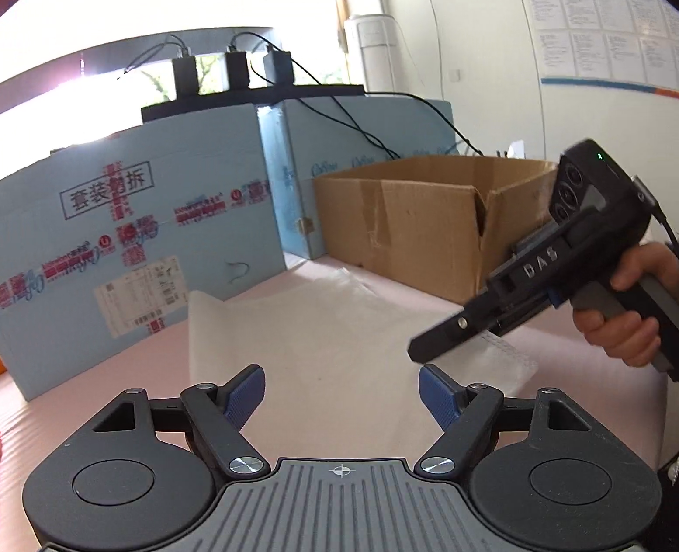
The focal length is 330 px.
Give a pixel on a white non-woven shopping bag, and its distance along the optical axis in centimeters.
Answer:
(325,335), 34.9 centimeters

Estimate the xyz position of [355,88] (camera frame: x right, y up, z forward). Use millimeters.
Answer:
(29, 363, 556)

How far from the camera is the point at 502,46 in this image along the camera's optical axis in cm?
150.0

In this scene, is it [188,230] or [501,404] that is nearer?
[501,404]

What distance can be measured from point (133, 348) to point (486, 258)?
17.72 inches

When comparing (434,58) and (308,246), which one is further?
(434,58)

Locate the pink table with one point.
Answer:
[73, 408]

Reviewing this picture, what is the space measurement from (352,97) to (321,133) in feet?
0.34

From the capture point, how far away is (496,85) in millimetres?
1674

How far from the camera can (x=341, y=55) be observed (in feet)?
7.66

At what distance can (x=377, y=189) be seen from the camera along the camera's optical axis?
1.305ft

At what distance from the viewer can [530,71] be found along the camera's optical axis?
1453 millimetres

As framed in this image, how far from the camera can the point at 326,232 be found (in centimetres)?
55.7

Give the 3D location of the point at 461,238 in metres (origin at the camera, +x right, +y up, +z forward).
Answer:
(0.127, 0.040, 0.323)

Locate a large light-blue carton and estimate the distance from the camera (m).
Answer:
[137, 234], 0.366 m

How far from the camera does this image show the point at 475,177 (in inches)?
23.21

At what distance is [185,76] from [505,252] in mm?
485

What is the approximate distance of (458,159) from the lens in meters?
0.61

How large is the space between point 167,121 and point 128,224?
0.14m

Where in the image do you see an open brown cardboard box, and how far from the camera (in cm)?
[413, 225], 37.4 cm

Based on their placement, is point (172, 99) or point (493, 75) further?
point (493, 75)
